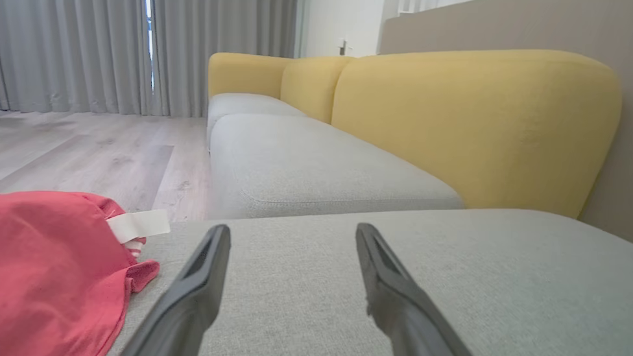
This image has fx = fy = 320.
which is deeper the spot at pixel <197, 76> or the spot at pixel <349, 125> the spot at pixel <197, 76>
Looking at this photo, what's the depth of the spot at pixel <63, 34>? 2.83m
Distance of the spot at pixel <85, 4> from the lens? 2.85m
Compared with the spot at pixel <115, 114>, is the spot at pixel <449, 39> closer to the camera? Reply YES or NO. YES
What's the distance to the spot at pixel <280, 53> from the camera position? 3.54m
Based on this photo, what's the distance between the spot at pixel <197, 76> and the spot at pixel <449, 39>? 2.68m
